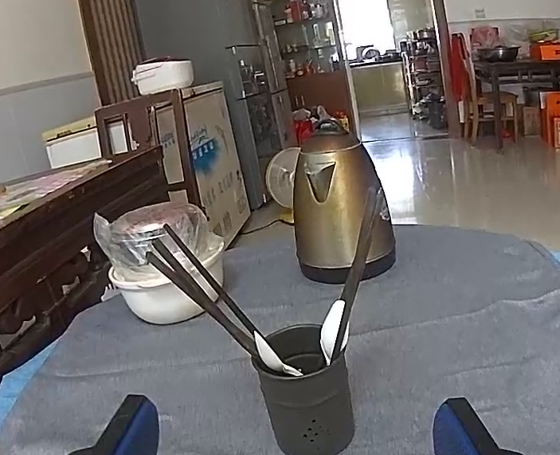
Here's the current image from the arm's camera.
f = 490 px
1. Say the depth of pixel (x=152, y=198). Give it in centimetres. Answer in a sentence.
Relative to the camera, pixel (x=152, y=198) sits at a depth of 111 cm.
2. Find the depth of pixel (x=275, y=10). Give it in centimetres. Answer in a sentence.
The z-distance from the camera to pixel (x=275, y=10) is 446 cm.
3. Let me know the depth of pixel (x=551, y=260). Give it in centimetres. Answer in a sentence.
Pixel (x=551, y=260) is at a depth of 65 cm.
